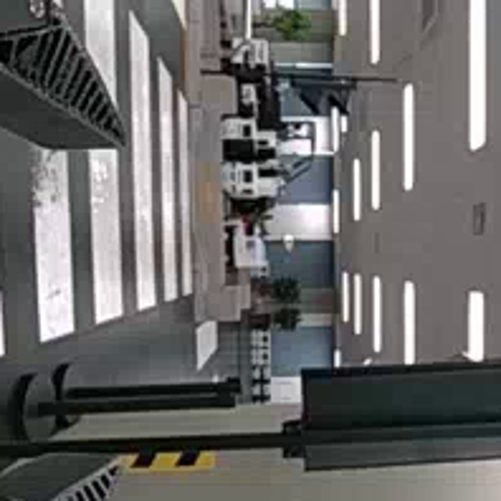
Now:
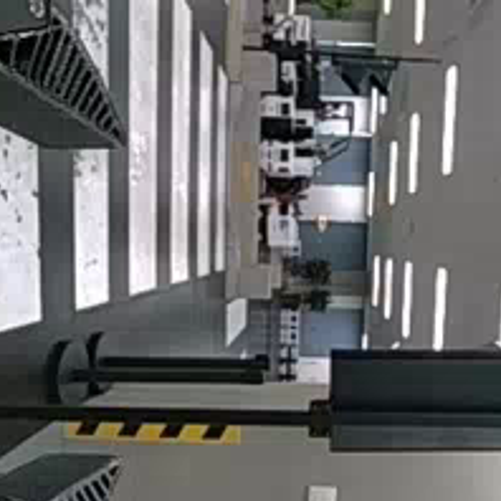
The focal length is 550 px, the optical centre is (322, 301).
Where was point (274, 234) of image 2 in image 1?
[241, 255]
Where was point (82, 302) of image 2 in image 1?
[46, 334]
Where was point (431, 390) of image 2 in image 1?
[402, 405]
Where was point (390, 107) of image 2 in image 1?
[351, 126]
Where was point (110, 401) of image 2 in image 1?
[78, 433]
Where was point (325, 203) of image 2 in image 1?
[290, 223]
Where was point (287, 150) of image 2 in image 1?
[250, 171]
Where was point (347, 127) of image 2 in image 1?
[309, 147]
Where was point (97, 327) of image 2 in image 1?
[63, 359]
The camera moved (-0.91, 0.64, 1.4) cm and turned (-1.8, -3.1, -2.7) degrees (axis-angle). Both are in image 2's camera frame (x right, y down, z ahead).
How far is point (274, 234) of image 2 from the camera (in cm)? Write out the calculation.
Match in image 1: (241, 255)
Lens distortion: small
Without the rotation = (241, 255) rotated by (1.8, 3.1, 2.7) degrees = (274, 235)
Disparity in y = 235 − 234 = 1 px, too small to triangulate
Depth by eye ≈ 960.0 cm
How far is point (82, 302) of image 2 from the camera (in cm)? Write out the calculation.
Match in image 1: (46, 334)
Lens distortion: small
Without the rotation = (46, 334) rotated by (1.8, 3.1, 2.7) degrees = (82, 304)
Disparity in y = 304 − 302 = 2 px, too small to triangulate
Depth by eye ≈ 263.0 cm
